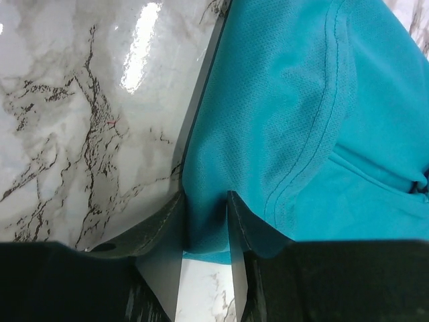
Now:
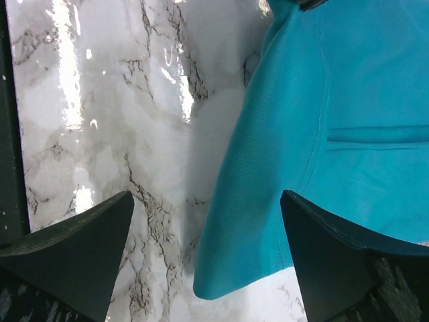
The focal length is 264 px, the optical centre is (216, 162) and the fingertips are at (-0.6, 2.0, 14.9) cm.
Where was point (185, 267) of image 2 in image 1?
[113, 218]
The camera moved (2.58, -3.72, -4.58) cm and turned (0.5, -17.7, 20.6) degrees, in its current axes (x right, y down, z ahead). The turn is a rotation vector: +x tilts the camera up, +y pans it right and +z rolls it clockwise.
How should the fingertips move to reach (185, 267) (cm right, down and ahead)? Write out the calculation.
Match in image 1: (113, 218)
Lens distortion: small
With the camera's turn undone = (113, 218) rotated by (-0.5, 17.7, -20.6) degrees = (222, 234)
Parallax in x = 222 - 185 = 37 px
Pixels from centre = 222 - 216 = 6 px
Depth = (focal length * move right - pixels from centre * move ahead) / parallax = (264 * 2.58 - 6 * (-4.58)) / 37 = (681.12 - (-27.48)) / 37 = 708.6 / 37 = 19.2 cm
Right of the camera = (x - centre x) * depth / focal length = (185 - 216) * 19.2 / 264 = -2.3 cm
Down from the camera = (y - centre y) * depth / focal length = (267 - 162) * 19.2 / 264 = 7.6 cm
Offset = (right, down, depth) - fingertips = (-2.3, 7.6, 19.2) - (-0.6, 2.0, 14.9) = (-1.7, 5.6, 4.3) cm
Between the fingers? no
